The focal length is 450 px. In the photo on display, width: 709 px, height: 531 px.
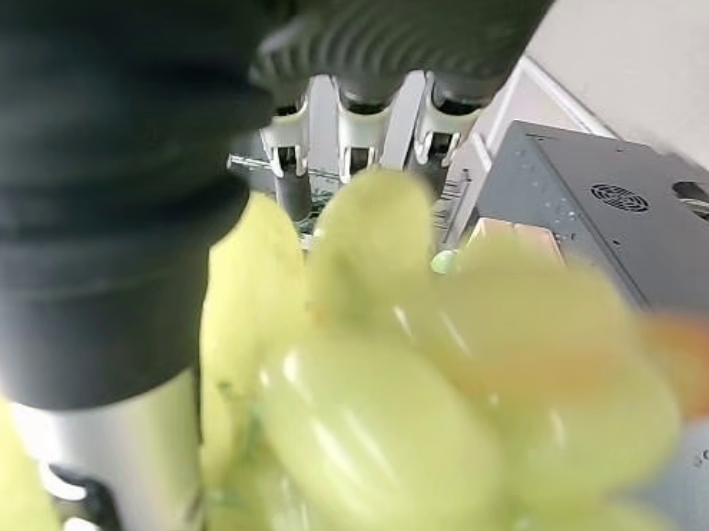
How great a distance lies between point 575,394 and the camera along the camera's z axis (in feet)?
0.27

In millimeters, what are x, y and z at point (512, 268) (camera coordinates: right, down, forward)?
(31, 1, 96)

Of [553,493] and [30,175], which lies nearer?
[30,175]

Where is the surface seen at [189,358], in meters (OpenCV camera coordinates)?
(-0.024, 0.014, 0.063)

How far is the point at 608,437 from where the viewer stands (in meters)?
0.08

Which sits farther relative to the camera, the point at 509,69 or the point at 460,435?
the point at 509,69

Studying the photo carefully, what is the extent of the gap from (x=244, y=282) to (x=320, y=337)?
21 mm

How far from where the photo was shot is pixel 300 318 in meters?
0.09

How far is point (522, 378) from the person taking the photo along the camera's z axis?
3.32 inches

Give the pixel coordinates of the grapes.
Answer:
(434, 405)

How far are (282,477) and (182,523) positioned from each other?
2.0 centimetres

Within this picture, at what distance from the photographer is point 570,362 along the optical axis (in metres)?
0.09

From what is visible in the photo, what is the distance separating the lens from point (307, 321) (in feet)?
0.29

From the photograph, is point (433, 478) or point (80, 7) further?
point (433, 478)

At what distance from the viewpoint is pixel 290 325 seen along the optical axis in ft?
0.29

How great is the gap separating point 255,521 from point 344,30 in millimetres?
91

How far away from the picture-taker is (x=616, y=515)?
0.275 feet

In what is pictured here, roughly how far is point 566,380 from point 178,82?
0.254ft
